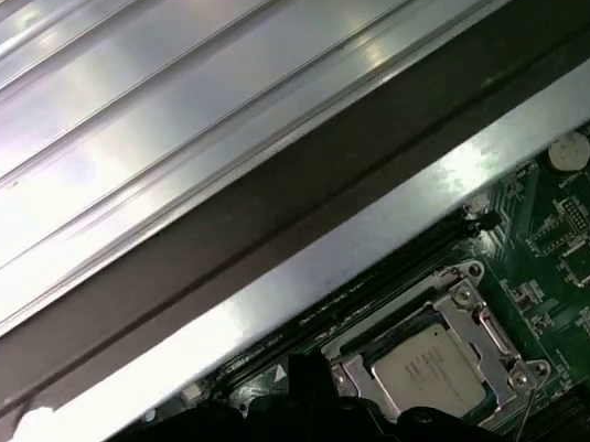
Prompt: Estimate the distance between the camera and the cpu cover at x=491, y=333.
Response: It's about 7.8 inches away.

Prompt: please estimate depth for pixel x=277, y=362
Response: Looks like 8.0 inches.

Prompt: How far into the scene is pixel x=308, y=338, counting from the camera?
Response: About 7.9 inches.

Prompt: What depth would a depth sensor at the camera report for pixel x=8, y=84?
Response: Depth: 8.8 inches.

Prompt: In three-dimensional space, how far apart are the cpu cover at x=491, y=333 and pixel x=396, y=395?
Response: About 2.0 inches, straight-line.

Prompt: How far off is pixel x=62, y=203 from whoever took this picture?
Response: Estimated at 8.7 inches.

